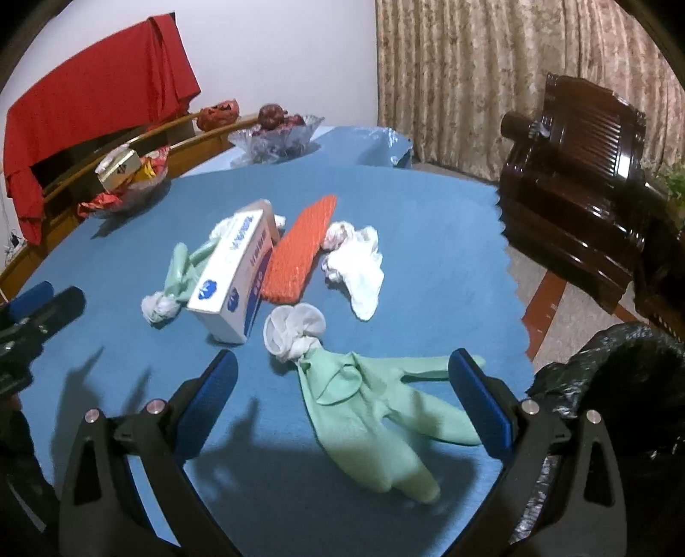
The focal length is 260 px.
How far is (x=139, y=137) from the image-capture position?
787 millimetres

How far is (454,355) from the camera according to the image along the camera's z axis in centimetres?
10.2

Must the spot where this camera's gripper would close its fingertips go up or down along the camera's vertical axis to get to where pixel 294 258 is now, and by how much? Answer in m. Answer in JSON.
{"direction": "up", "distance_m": 0.058}

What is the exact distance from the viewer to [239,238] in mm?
200

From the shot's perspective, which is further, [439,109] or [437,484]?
[439,109]

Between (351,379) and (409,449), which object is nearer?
(409,449)

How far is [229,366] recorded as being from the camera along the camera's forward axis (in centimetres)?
9.8

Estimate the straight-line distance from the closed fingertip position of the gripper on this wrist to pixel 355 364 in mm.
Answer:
35

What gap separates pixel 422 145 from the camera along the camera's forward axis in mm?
2013

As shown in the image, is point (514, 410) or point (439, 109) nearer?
point (514, 410)

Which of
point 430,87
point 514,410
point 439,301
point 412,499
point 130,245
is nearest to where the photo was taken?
point 514,410

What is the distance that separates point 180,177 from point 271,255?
62.5 cm

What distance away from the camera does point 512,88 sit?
1.168 metres

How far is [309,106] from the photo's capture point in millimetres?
1709

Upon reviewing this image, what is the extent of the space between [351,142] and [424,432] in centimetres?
76.7

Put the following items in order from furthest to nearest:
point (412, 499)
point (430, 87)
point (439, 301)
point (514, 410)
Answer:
point (430, 87), point (439, 301), point (412, 499), point (514, 410)

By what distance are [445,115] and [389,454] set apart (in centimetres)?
227.2

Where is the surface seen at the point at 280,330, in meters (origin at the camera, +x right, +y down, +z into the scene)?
(-0.043, 0.034, 0.172)

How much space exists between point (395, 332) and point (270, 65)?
1983 millimetres

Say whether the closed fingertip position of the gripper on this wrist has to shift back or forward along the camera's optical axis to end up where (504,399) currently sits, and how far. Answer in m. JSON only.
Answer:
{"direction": "back", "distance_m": 0.061}

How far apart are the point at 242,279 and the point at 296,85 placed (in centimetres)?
199.7

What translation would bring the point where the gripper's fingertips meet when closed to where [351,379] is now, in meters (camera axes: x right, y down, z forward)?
(0.004, 0.026, 0.028)

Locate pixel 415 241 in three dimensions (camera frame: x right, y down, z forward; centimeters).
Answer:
(8.4, -4.5, 29.4)

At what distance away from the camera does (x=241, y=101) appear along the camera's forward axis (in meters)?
1.359

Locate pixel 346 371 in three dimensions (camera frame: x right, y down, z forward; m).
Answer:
(0.002, 0.057, 0.158)

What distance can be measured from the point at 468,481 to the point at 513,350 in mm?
115

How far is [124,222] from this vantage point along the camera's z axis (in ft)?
1.560
